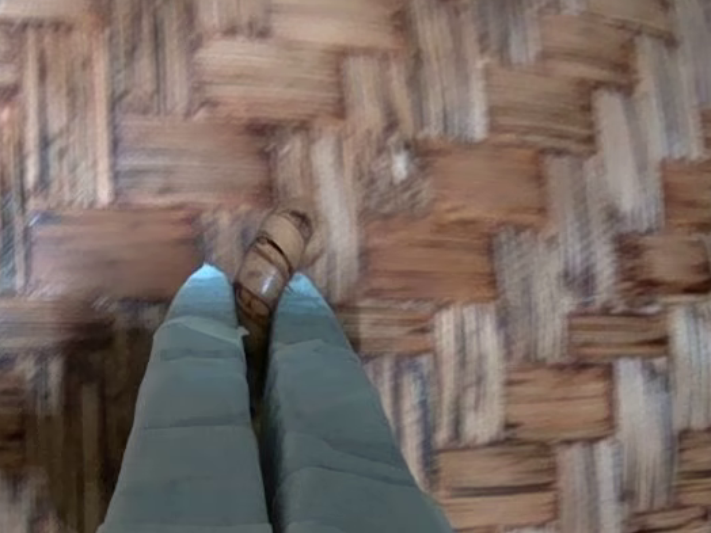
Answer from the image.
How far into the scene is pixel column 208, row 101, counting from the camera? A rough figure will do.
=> 14 cm.
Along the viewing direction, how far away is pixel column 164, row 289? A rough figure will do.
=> 14 cm.
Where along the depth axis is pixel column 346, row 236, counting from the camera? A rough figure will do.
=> 15 cm.
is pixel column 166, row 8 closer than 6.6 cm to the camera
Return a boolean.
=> False
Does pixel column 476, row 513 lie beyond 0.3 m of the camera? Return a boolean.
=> False
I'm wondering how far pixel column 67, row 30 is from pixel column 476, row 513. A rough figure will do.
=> 11 cm.
